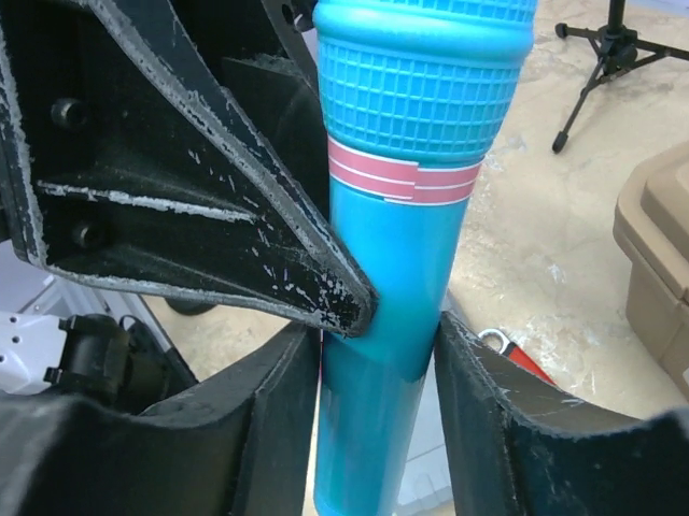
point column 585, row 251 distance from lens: 44.4 cm.
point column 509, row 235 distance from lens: 48.3 cm.
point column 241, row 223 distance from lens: 11.1 cm.
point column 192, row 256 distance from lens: 12.1 cm.
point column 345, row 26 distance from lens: 8.1 cm.
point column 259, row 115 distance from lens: 14.1 cm.
